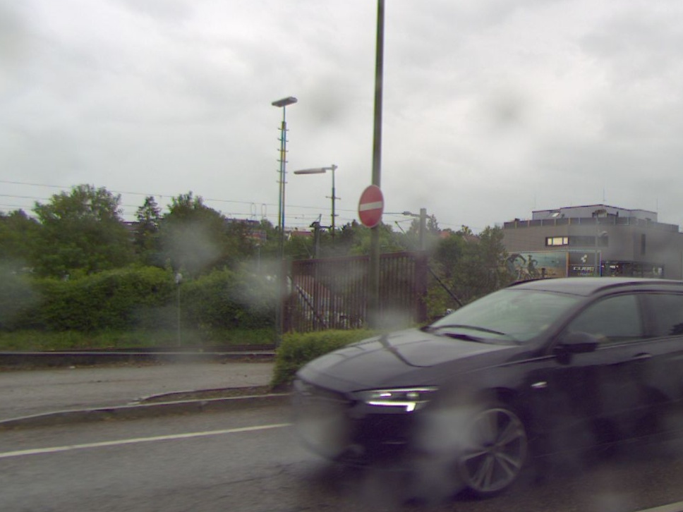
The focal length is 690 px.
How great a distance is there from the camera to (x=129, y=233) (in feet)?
190

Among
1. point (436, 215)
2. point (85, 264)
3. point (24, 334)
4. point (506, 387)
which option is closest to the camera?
point (506, 387)

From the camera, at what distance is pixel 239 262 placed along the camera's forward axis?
6252cm

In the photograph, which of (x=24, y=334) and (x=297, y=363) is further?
(x=24, y=334)

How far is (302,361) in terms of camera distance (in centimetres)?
864

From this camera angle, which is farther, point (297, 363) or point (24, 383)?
point (24, 383)

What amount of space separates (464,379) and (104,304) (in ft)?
154

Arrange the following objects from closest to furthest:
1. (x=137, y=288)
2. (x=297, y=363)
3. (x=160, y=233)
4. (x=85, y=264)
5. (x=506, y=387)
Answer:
(x=506, y=387) → (x=297, y=363) → (x=137, y=288) → (x=85, y=264) → (x=160, y=233)

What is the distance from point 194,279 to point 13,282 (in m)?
10.8

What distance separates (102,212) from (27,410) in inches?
2052

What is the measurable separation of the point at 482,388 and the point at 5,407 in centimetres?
500

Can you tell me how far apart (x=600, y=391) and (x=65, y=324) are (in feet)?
157

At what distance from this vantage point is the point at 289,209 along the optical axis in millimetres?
10245

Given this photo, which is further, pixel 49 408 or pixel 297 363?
pixel 297 363

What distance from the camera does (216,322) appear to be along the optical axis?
52.8 metres

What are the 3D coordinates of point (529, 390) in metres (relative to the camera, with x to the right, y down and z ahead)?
(1.33, 0.92, 4.76)

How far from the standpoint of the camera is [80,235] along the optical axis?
54.0 metres

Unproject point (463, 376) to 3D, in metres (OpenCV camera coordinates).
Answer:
(0.92, 0.86, 5.08)

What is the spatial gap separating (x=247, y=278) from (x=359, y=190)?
144ft

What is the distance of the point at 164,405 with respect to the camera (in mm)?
7334

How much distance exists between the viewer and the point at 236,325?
52991 mm

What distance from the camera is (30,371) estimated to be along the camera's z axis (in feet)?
36.6

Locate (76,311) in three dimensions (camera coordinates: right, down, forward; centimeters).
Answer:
(-1672, 351, 4850)
